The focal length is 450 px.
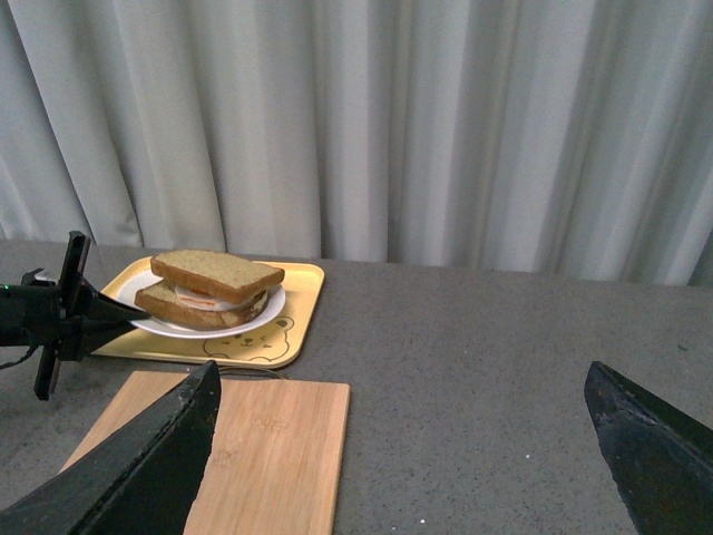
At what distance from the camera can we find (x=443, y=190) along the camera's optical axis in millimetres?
662

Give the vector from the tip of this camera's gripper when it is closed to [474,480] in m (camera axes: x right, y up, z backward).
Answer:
(0.095, -0.160, -0.286)

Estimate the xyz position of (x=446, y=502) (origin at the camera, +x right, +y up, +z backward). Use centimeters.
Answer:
(7.5, -19.2, -36.9)

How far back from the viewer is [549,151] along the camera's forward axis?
61.5cm

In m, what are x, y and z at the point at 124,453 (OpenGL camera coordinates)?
(-0.037, -0.029, -0.070)

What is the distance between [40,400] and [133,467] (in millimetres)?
512

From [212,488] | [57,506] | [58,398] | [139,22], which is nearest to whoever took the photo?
[57,506]

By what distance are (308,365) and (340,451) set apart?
0.138 m

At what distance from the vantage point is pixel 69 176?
71.0cm

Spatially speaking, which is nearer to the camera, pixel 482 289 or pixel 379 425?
pixel 379 425

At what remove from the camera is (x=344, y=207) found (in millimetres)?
701

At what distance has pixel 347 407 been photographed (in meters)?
0.446

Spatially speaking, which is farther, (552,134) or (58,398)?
(552,134)

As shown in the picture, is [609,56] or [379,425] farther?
[609,56]

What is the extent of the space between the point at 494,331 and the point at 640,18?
42.9 cm

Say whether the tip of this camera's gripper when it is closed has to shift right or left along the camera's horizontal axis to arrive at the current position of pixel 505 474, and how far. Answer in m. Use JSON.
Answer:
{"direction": "right", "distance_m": 0.124}

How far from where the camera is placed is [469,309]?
612 mm

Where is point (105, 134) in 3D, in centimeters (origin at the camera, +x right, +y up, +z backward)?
(-38.7, 21.3, -67.5)

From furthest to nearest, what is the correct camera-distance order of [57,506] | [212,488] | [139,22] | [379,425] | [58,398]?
[139,22], [58,398], [379,425], [212,488], [57,506]

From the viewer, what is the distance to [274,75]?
586mm

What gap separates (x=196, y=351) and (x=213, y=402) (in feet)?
1.538

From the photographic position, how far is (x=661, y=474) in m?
0.078

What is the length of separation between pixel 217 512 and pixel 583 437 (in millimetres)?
339

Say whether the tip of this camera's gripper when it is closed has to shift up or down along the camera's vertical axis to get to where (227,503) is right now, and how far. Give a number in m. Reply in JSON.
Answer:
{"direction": "down", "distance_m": 0.163}

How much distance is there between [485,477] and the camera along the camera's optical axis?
0.389 metres

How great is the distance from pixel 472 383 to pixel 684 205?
438 millimetres

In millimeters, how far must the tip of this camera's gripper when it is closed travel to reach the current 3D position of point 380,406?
378
